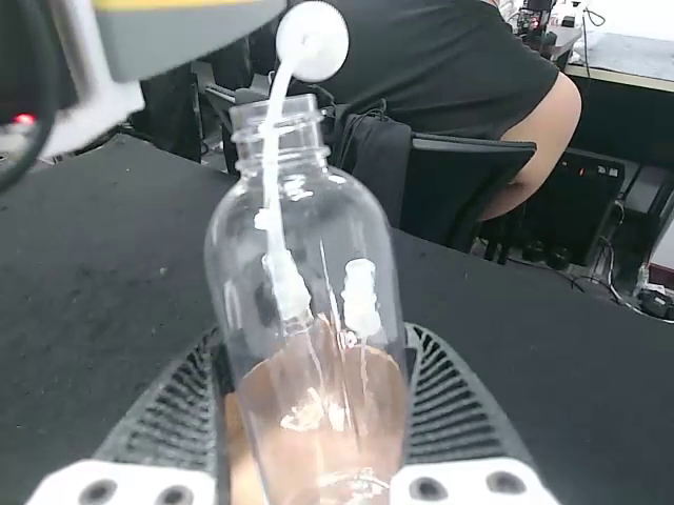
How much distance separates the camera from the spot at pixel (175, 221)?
21.4 inches
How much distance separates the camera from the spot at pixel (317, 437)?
5.4 inches
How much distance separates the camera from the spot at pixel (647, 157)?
50.1 inches
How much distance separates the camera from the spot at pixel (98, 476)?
3.5 inches
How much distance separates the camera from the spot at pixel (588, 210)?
47.4 inches
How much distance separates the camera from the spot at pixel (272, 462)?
5.5 inches
